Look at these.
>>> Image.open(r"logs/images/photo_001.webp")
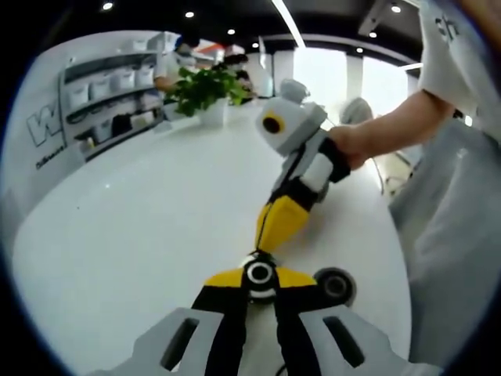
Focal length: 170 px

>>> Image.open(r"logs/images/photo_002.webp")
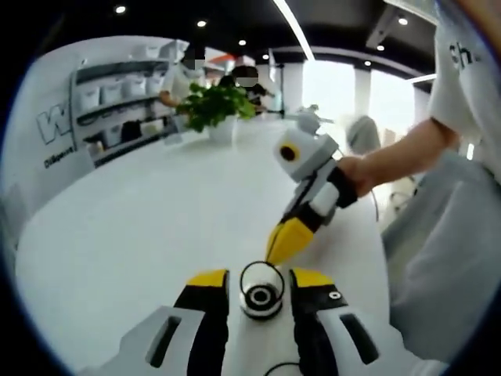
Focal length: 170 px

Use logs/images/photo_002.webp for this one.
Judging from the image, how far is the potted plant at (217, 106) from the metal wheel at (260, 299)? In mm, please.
699
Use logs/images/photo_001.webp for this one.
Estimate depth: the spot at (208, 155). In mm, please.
390
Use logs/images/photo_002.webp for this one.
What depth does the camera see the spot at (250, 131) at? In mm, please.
1025
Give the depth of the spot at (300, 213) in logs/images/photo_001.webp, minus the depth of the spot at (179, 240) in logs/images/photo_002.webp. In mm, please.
-98
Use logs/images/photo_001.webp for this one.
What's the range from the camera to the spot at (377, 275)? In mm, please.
119
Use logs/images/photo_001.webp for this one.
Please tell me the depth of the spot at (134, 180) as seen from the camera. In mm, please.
308
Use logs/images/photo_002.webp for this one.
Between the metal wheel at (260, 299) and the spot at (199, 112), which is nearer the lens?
metal wheel at (260, 299)
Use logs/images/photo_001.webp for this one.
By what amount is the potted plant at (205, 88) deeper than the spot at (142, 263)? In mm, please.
426
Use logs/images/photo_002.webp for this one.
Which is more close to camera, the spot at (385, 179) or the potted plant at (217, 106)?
spot at (385, 179)
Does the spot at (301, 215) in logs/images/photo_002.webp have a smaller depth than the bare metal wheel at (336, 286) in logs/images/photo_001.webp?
No
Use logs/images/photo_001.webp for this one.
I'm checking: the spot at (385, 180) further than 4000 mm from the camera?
No
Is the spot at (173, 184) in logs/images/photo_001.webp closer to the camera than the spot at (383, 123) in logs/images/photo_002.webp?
Yes
